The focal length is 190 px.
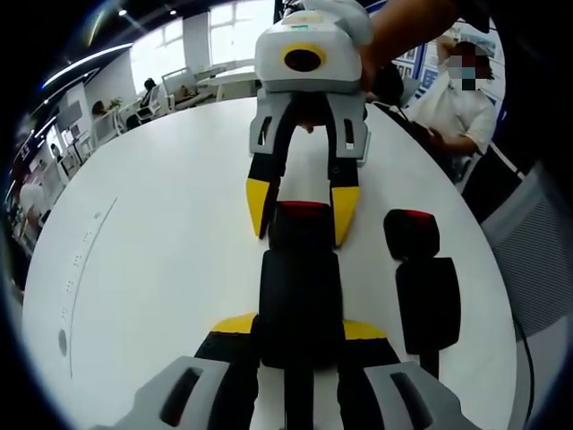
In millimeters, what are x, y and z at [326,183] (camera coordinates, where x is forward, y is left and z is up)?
(211, -36, 55)

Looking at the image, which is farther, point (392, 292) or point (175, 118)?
point (175, 118)

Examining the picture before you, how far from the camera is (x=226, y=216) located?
17.8 cm

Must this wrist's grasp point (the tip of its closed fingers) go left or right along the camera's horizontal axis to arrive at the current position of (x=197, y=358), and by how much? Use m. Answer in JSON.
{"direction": "left", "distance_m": 0.044}

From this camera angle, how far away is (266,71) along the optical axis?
4.05 inches

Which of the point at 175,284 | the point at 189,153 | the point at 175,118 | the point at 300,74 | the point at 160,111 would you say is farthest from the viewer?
the point at 160,111

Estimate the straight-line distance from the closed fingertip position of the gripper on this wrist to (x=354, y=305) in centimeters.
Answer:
4.3

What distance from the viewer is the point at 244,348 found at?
0.072 meters

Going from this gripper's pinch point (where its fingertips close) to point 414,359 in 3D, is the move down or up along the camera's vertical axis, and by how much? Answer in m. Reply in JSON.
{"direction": "down", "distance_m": 0.040}

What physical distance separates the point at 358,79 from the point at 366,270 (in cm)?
15.2

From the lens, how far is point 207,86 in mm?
1770

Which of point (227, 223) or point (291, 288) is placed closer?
point (291, 288)

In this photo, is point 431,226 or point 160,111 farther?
point 160,111

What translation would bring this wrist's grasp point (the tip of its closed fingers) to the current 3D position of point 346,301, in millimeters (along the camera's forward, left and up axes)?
(15, -34, 6)

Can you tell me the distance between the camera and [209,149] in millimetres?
265

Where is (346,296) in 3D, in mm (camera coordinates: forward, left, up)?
(133, -38, -50)

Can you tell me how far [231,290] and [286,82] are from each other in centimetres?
16.6

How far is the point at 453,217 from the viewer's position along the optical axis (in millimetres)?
190

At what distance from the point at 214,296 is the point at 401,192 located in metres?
0.235

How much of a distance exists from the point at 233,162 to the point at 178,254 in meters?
0.145

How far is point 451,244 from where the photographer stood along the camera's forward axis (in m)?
0.163

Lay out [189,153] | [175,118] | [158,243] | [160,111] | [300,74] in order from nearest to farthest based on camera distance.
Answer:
[300,74], [158,243], [189,153], [175,118], [160,111]

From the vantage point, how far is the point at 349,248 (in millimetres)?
159

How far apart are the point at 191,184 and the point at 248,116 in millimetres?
244

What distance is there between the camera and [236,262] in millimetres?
148

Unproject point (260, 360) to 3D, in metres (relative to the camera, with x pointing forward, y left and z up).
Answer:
(0.099, 0.022, -0.083)

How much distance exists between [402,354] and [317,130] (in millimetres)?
343
